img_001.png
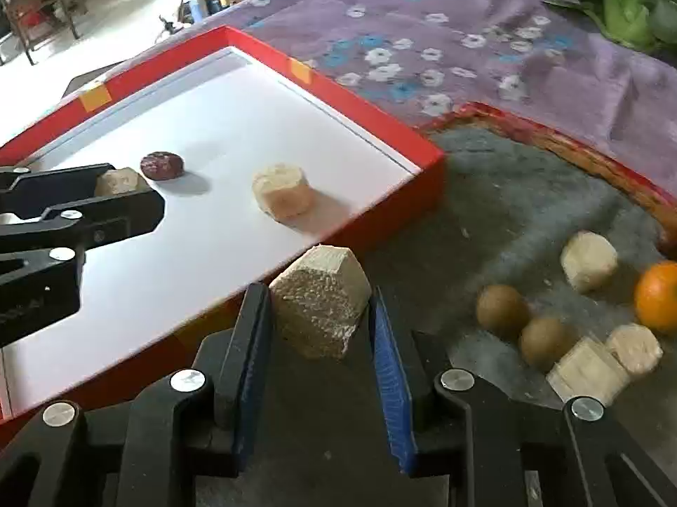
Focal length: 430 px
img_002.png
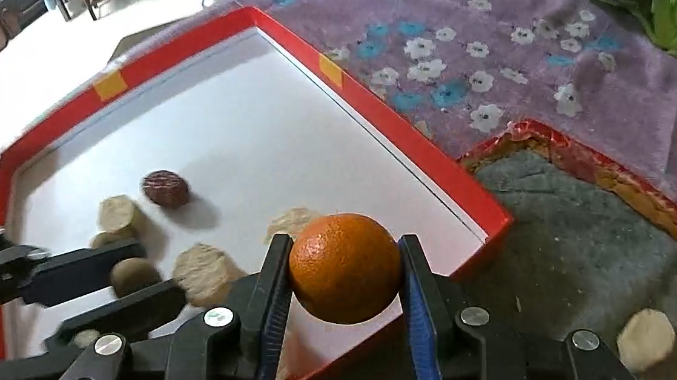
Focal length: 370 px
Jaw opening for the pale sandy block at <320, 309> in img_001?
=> It measures about 1.1 in.
